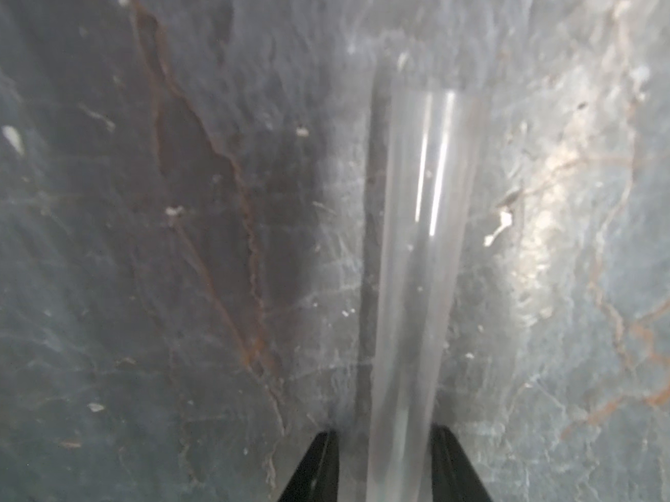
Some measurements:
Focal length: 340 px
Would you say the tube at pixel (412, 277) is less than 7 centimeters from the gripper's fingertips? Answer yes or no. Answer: Yes
